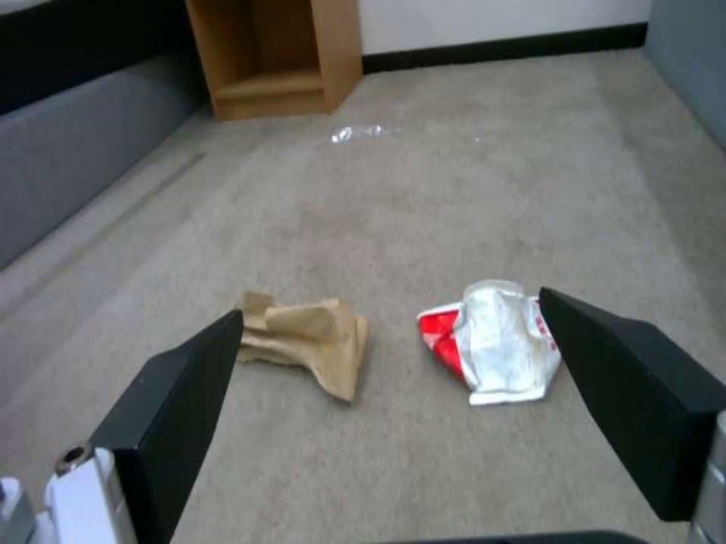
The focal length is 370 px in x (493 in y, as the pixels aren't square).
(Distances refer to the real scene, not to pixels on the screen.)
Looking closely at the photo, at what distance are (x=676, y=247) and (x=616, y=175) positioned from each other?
0.166 meters

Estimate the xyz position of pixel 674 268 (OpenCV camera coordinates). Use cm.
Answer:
(36.8, 0.0, 43.5)

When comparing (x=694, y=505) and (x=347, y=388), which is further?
(x=347, y=388)

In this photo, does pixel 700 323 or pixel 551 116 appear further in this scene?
pixel 551 116

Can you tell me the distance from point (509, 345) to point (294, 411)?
8.54 inches

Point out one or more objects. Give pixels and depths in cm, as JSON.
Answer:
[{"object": "red-and-white wrapper", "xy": [496, 341], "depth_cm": 35.4}, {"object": "crumpled tan paper", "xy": [310, 341], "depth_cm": 39.1}]

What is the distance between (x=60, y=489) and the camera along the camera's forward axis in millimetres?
64

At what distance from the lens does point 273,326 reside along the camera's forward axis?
15.71 inches

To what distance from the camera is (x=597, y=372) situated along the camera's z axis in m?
0.099

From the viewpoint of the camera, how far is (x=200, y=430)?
9.5 cm

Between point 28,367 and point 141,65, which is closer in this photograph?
point 28,367

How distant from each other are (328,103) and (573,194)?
2.230 feet

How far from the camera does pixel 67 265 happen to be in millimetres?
674

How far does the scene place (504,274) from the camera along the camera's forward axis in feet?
1.567

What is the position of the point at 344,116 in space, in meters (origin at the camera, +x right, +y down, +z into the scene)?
(-0.051, -0.309, 1.014)

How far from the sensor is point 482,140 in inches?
30.27

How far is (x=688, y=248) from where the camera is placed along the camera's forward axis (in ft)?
1.496

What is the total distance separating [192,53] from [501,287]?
4.197 ft
